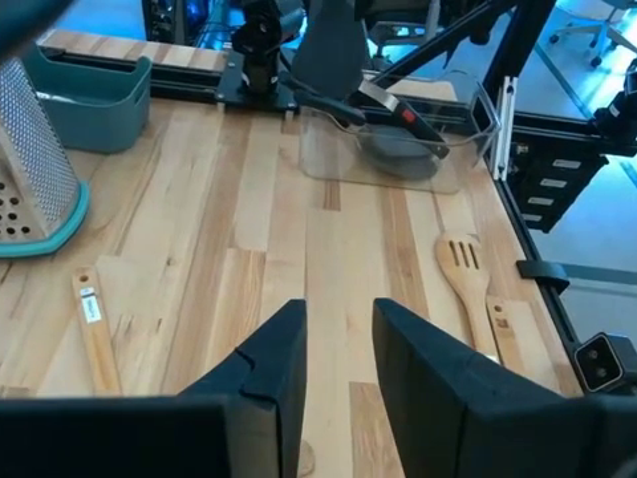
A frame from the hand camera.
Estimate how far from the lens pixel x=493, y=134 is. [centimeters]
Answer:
About 58.9 cm.
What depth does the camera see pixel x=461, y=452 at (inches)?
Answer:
About 2.4 in.
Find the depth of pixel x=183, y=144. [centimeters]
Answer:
About 59.5 cm.
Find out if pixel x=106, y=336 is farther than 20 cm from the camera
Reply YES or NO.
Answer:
YES.
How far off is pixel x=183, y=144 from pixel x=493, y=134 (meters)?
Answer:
About 0.424 m.
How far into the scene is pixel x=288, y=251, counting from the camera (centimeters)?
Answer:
About 48.8 cm.
